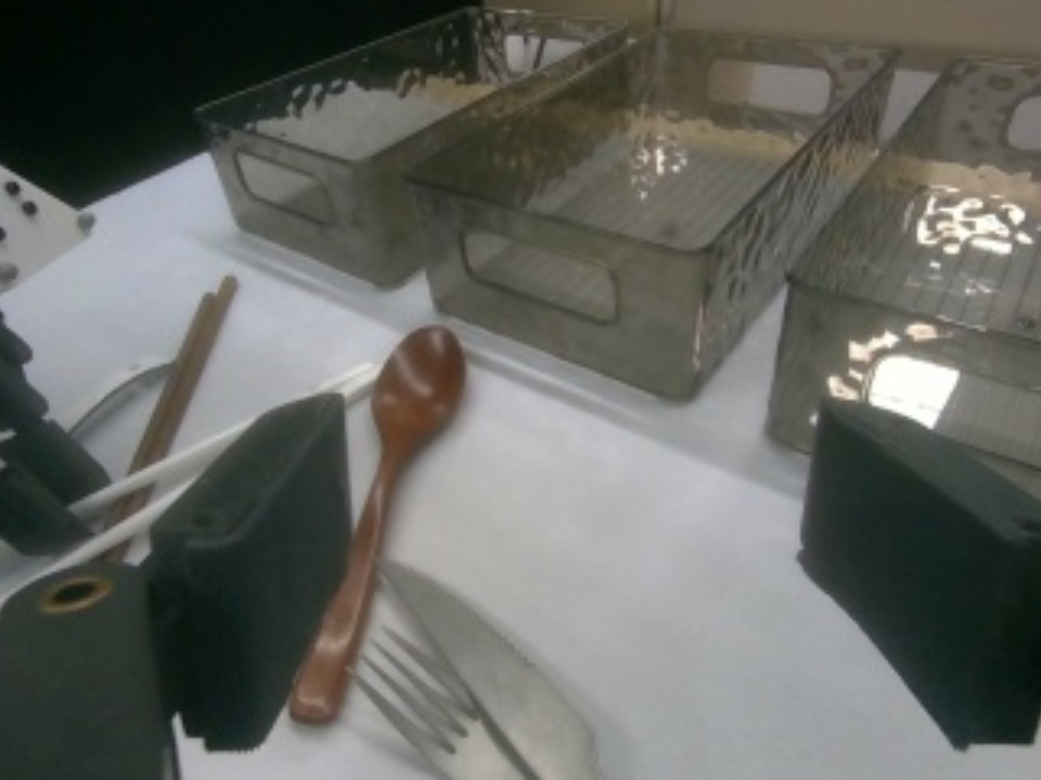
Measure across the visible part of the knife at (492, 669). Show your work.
Actual size ≈ 1.7 cm
Opposite edges: (470, 688), (515, 650)
Size in pixels = √((515 − 470)² + (688 − 650)²) = 59 px
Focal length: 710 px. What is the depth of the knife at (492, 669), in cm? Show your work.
Distance = focal length × actual size / size in pixels = 710 × 1.7 / 59 = 20.5 cm
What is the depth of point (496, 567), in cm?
25.5
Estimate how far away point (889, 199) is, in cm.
34.9
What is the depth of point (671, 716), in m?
0.210
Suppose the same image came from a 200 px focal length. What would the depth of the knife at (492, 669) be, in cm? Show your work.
Distance = focal length × actual size / size in pixels = 200 × 1.7 / 59 = 5.8 cm
